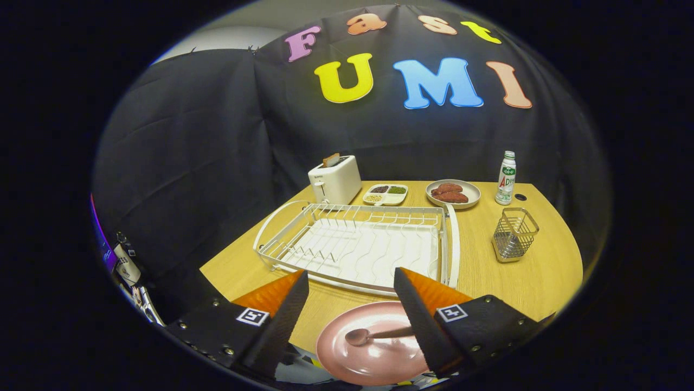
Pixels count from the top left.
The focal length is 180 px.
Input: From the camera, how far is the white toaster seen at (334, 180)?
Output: 0.575 m.
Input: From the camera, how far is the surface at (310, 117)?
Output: 0.797 m.
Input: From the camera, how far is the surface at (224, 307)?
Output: 0.062 m.
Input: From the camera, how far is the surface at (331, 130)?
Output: 0.799 m.
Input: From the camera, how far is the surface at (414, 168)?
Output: 0.757 m.
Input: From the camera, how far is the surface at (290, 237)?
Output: 0.508 m.
